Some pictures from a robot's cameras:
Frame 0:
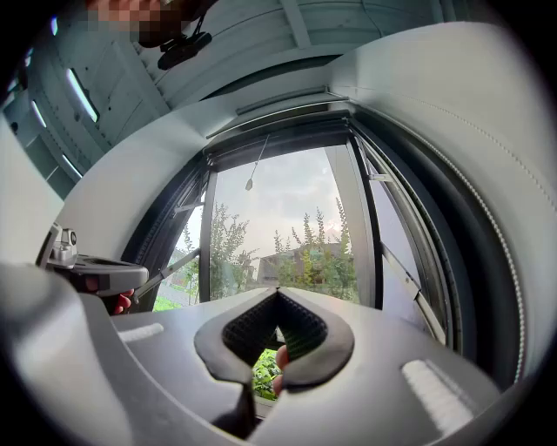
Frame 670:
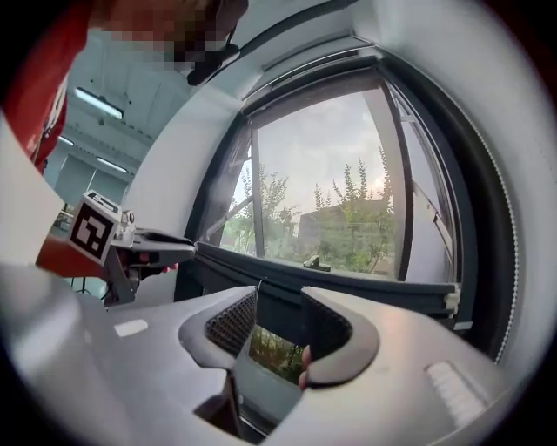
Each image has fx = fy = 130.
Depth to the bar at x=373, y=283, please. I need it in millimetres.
140 millimetres.
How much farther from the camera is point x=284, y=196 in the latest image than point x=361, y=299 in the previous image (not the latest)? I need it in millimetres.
290 millimetres.
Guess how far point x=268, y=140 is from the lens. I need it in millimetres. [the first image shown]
498 millimetres.
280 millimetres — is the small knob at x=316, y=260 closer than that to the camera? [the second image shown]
No.
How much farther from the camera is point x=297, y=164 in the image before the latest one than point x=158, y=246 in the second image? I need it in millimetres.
363 millimetres.
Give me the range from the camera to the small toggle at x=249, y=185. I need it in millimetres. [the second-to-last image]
571 millimetres.
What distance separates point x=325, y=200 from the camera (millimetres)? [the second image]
532 millimetres.
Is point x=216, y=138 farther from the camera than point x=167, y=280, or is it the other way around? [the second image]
Point x=216, y=138.
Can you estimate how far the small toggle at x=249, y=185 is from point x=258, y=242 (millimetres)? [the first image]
258 millimetres.
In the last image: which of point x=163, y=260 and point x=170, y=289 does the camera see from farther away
Point x=170, y=289.
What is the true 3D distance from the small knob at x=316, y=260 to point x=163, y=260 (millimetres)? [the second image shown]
527 millimetres.
